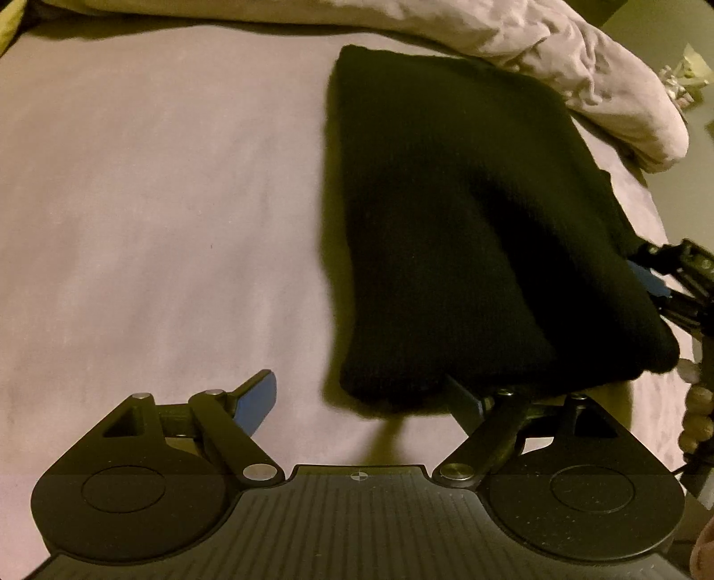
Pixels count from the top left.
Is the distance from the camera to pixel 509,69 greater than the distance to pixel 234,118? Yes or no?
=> yes
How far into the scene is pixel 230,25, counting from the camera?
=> 264 mm
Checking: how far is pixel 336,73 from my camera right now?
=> 281 mm
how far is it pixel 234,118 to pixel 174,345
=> 179 mm
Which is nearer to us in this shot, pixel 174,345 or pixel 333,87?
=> pixel 174,345
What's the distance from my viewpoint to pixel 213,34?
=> 252 mm
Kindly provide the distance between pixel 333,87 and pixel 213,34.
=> 155 mm
